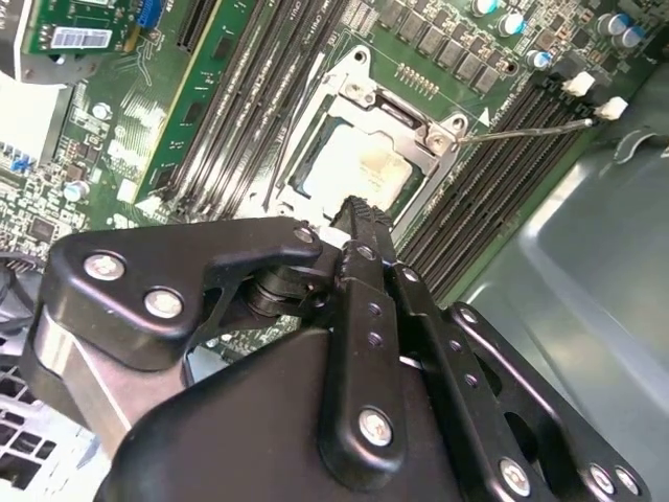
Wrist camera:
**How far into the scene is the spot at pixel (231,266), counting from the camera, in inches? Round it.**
4

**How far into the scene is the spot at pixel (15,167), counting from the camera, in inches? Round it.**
8

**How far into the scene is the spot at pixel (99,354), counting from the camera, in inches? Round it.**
3

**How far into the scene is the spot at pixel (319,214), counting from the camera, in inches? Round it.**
8

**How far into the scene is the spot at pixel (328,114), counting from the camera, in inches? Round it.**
8

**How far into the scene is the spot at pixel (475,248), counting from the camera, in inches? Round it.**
9

